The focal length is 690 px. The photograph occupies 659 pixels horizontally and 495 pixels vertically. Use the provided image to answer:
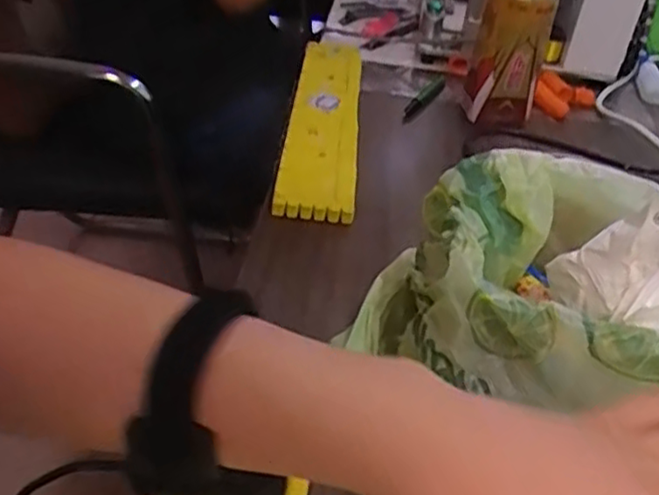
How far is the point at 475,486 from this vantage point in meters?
0.252

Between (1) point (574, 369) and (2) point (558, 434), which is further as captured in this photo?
(1) point (574, 369)

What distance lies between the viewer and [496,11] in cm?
66.2

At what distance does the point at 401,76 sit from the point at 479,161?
44.4cm

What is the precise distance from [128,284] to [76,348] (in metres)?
0.041

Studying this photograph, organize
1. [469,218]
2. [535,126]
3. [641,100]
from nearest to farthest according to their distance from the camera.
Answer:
[469,218] → [535,126] → [641,100]

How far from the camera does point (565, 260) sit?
0.373 m

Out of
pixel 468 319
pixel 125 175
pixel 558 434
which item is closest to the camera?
pixel 558 434

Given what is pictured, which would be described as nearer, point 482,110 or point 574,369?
point 574,369

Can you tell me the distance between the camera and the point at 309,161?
0.606 m

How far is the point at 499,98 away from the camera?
707mm

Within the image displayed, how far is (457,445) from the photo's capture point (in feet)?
0.837

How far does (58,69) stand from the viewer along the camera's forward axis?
0.798 m

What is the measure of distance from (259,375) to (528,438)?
0.105 meters

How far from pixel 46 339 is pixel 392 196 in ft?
1.200

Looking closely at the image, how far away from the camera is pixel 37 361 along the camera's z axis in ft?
1.024

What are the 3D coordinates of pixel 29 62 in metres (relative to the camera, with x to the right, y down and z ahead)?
(-0.358, -0.220, 0.821)

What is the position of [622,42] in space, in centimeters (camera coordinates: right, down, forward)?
(34.0, -23.8, 79.9)

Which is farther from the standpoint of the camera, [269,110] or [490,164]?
[269,110]

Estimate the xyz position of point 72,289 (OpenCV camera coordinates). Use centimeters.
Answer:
(-11.2, 1.8, 30.0)

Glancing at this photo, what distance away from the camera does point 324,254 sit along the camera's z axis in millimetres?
530

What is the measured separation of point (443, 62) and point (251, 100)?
11.20 inches

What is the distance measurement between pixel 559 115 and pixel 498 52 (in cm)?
11.6
